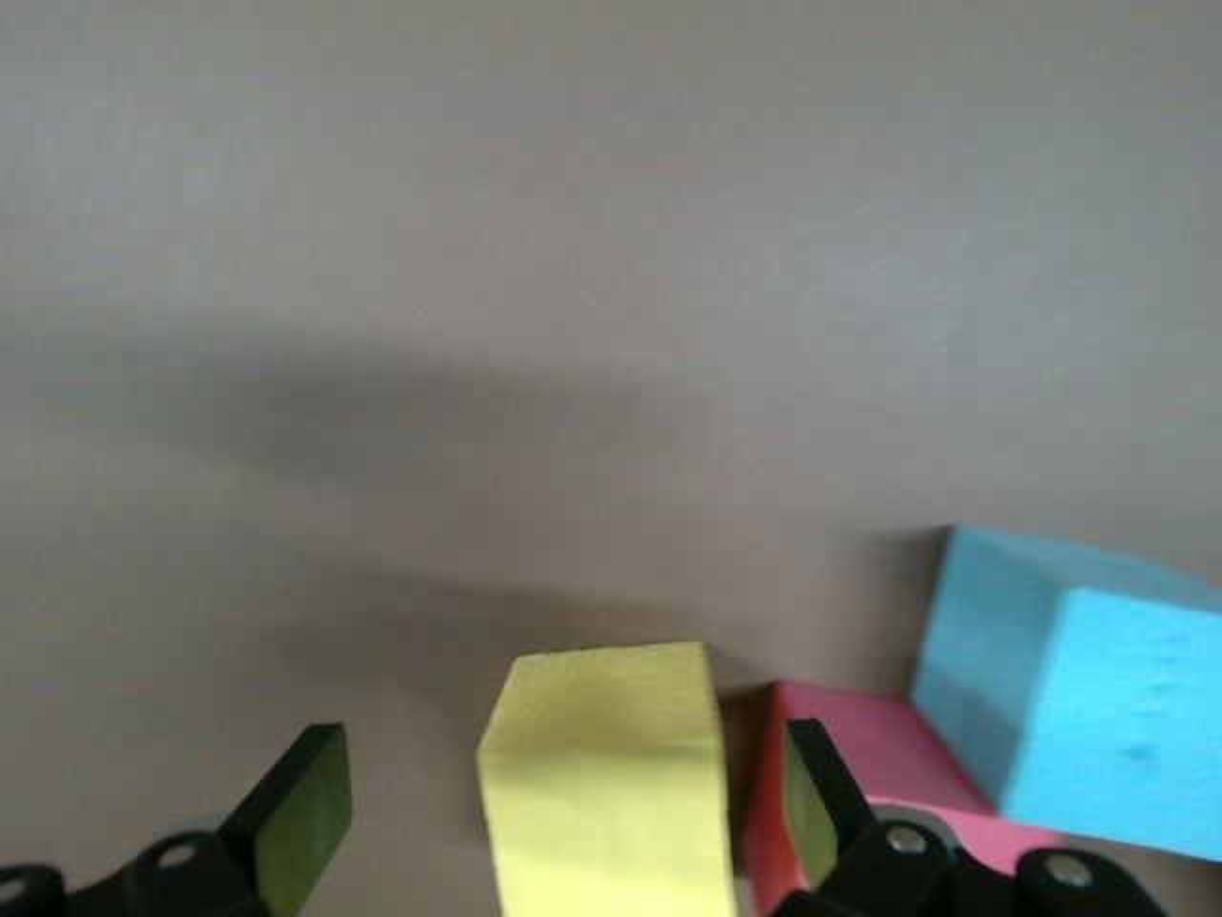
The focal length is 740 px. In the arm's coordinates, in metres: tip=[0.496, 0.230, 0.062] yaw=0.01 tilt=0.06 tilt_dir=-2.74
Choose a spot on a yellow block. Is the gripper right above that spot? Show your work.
Yellow block: pixel (608, 784)
Where the gripper would land: (590, 622)
Offset right in the picture ~ 0.009 m
Offset up in the picture ~ -0.012 m
Picture right, in the arm's axes = (cos(yaw), sin(yaw)) = (cos(0.01), sin(0.01)) = (1.000, 0.010)
Picture up, in the arm's axes = (-sin(yaw), cos(yaw)) = (-0.010, 1.000)
Move = offset right * picture right + offset up * picture up = 0.009 * (1.000, 0.010) + (-0.012) * (-0.010, 1.000) = (0.009, -0.012) m
New position = tip + move = (0.496, 0.230) + (0.009, -0.012) = (0.505, 0.218) m
Distance to move = sqrt(0.009**2 + (-0.012)**2) = 0.015 m
Lined up (within 0.02 m)? 0.015 < 0.02, so yes
